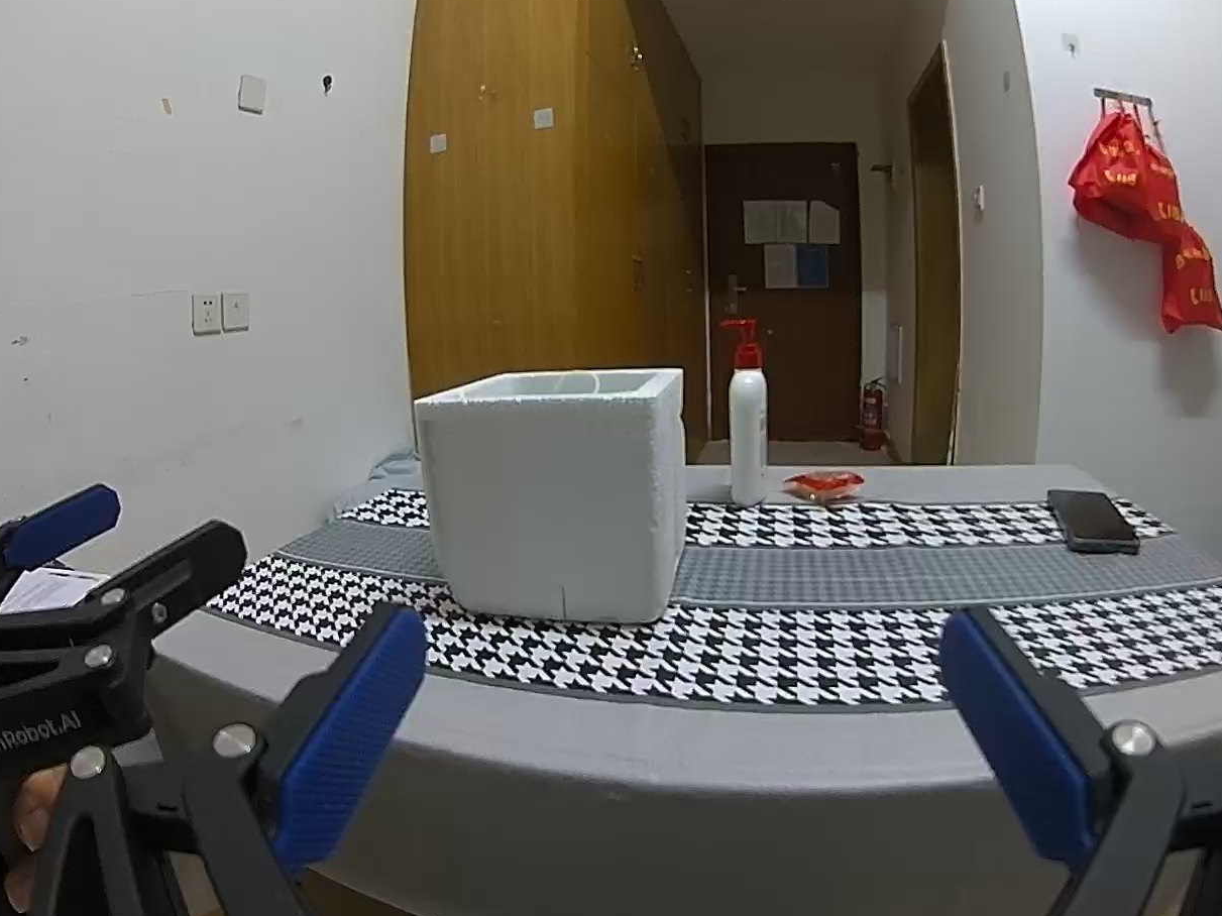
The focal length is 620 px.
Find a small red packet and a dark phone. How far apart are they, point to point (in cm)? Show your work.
Small red packet: at (824, 485), depth ≈ 66.5 cm
Dark phone: at (1092, 521), depth ≈ 51.8 cm
Offset across the image ≈ 25.8 cm
Depth offset = 66.5 - 51.8 = 14.7 cm
Straight-line distance = sqrt(offset across the image^2 + depth offset^2) = sqrt(25.8^2 + 14.7^2) = 29.7 cm
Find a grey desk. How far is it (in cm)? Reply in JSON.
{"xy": [782, 793], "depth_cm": 25.3}
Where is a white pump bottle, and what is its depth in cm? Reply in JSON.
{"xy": [749, 440], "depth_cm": 65.4}
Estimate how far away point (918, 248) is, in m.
2.800
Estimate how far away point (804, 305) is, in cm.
403.1
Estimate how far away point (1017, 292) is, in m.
1.556
